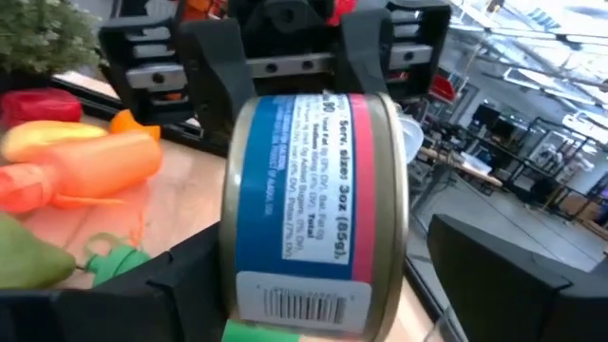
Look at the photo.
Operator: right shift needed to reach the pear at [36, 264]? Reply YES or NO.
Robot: NO
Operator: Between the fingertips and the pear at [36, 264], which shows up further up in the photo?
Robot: In the photo, the fingertips appear further up.
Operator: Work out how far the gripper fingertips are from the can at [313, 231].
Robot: Distance is 0.035 metres.
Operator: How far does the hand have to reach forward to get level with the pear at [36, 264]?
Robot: It's 0.100 metres.
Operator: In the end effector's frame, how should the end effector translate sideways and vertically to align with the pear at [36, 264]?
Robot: It's 0.222 metres to the left and 0.095 metres down in the gripper's frame.
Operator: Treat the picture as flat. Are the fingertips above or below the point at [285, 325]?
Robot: The fingertips appear above the point at [285, 325] in the picture.
